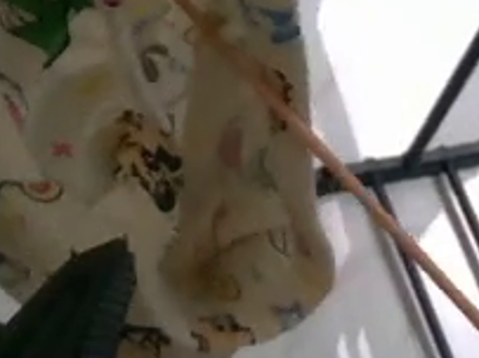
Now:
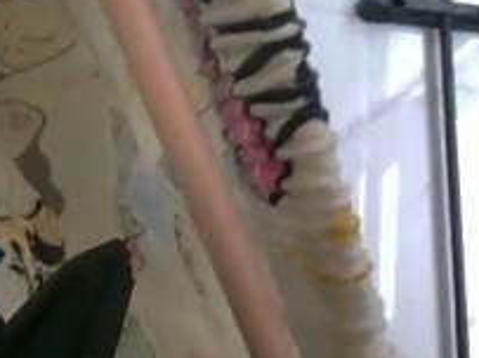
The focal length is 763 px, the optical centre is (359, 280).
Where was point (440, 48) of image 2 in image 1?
[378, 202]
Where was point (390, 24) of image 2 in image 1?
[327, 196]
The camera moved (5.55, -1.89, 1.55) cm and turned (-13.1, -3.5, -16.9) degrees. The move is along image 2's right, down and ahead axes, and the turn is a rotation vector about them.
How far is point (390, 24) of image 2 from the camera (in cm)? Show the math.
In image 1: (327, 196)
Lens distortion: small
Corrected for the turn = (327, 196) rotated by (13.1, 3.5, 16.9) degrees = (426, 15)
Shift in x = 426 - 390 = 36 px
Pixels from centre = 426 - 359 = 67 px
Depth = (focal length × move right - pixels from centre × move ahead) / shift = (763 × 5.55 - 67 × 1.55) / 36 = (4234.65 - 103.85) / 36 = 4130.8 / 36 = 114.7 cm
